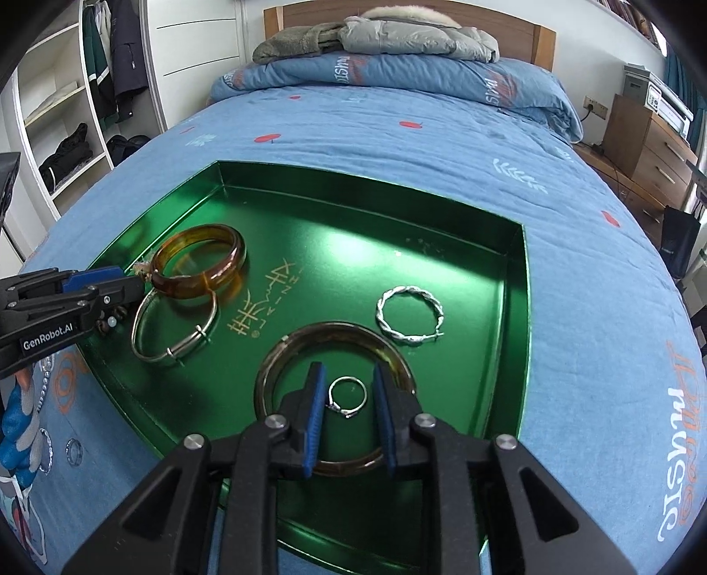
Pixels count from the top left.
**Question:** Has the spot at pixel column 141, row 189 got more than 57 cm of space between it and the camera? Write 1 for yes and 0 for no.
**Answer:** 0

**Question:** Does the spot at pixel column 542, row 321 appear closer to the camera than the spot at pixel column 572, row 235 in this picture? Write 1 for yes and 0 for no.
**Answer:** 1

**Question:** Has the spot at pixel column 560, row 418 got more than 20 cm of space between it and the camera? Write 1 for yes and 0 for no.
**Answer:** 0

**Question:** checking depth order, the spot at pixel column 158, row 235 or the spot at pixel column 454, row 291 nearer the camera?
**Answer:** The spot at pixel column 454, row 291

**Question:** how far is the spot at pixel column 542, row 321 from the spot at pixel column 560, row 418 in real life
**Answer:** 6.8 cm

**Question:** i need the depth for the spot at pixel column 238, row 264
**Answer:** 16.9 cm

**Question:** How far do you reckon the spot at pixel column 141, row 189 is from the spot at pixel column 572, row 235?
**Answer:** 58.0 cm

